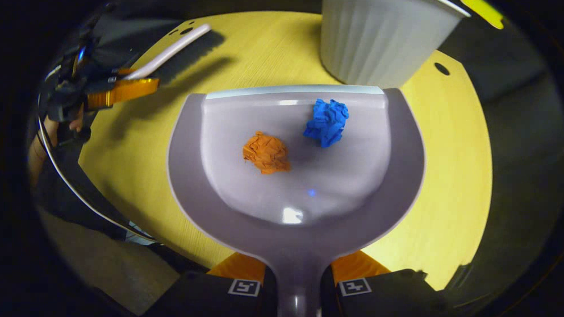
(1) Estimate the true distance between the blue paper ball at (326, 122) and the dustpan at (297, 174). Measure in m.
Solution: 0.055
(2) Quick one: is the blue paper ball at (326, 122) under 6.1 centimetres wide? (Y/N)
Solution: Y
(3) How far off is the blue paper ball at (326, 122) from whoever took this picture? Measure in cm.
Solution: 15.0
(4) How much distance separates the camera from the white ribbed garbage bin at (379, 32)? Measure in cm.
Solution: 13.4
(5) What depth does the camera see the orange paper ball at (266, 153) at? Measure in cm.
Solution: 15.0
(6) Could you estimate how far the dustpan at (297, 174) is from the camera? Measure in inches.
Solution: 5.9
